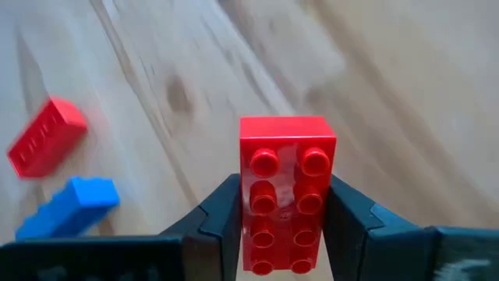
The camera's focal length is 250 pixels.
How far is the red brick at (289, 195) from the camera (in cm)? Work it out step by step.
Actual size ≈ 2.9 cm
Edges: (242, 195), (326, 195)
Size in pixels = 326 − 242 = 84 px
Depth = focal length × actual size ÷ size in pixels = 250 × 2.9 ÷ 84 = 8.6 cm
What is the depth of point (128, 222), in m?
0.191
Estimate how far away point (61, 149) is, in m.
0.209
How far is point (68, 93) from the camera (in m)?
0.235
